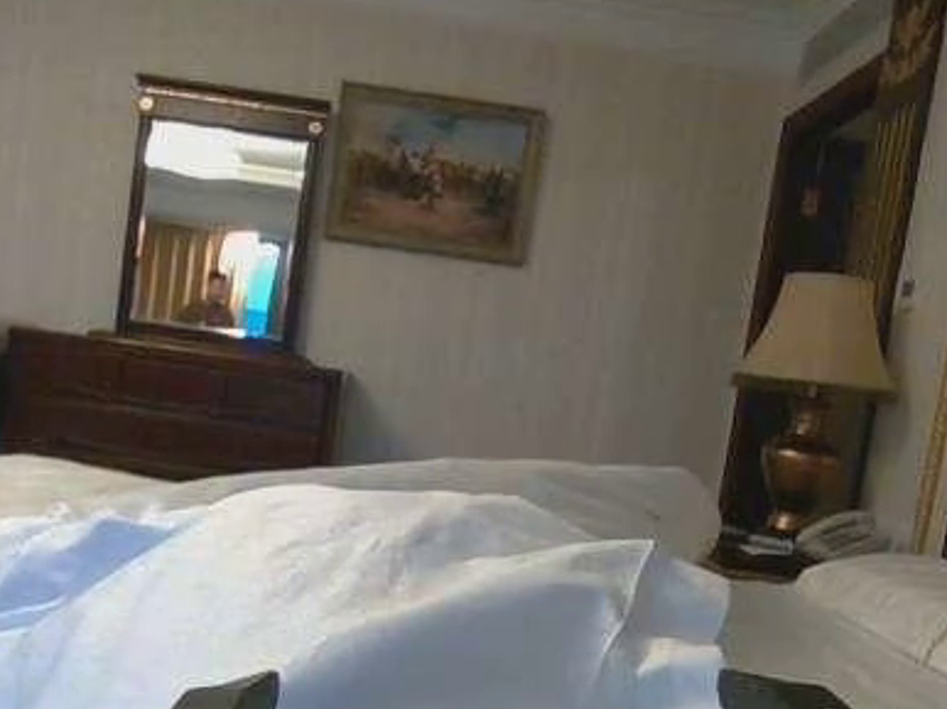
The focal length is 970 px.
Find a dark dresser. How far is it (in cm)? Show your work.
Pixel: (158, 408)
Endpoints: (9, 397), (334, 421)
Size in pixels = √((334 − 9)² + (421 − 397)²) = 326 px
True size ≈ 111.4 cm
Depth = focal length × true size ÷ size in pixels = 970 × 111.4 ÷ 326 = 331.5 cm
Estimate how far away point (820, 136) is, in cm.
353.1
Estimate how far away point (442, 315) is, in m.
3.818
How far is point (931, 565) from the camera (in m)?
1.844
